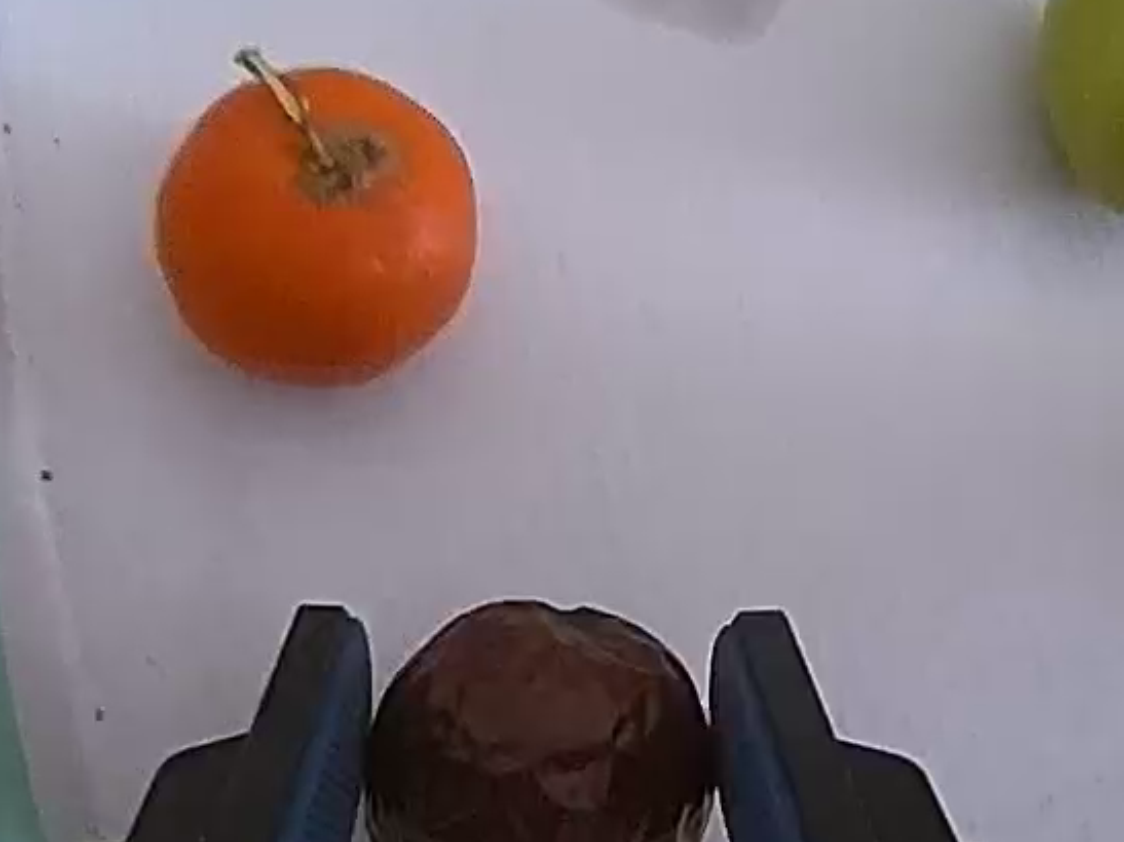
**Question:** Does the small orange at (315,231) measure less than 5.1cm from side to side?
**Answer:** Yep.

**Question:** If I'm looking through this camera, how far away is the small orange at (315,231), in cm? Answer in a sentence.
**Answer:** The distance from the camera to the small orange at (315,231) is 12.5cm.

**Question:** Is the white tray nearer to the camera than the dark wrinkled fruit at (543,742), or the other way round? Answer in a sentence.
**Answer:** When the dark wrinkled fruit at (543,742) and the white tray are compared by distance to the camera, the closer is the dark wrinkled fruit.

